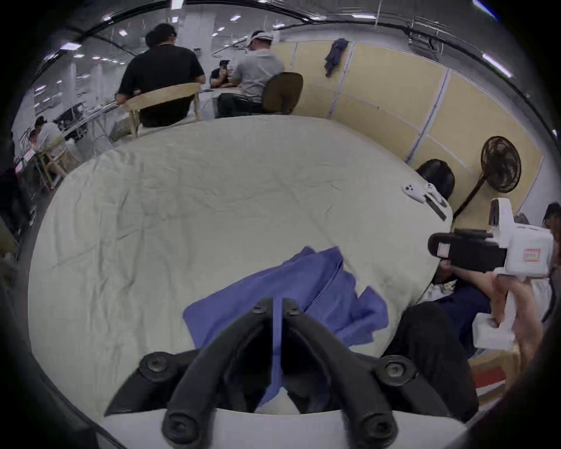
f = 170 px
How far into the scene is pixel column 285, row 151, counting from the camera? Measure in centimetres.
58.4 cm.
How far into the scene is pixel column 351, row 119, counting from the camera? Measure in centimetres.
136.2 cm.
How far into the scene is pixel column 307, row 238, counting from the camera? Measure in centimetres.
34.4 cm.
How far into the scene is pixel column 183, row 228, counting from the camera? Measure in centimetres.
30.9 cm.
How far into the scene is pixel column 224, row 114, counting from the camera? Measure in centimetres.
148.2 cm.
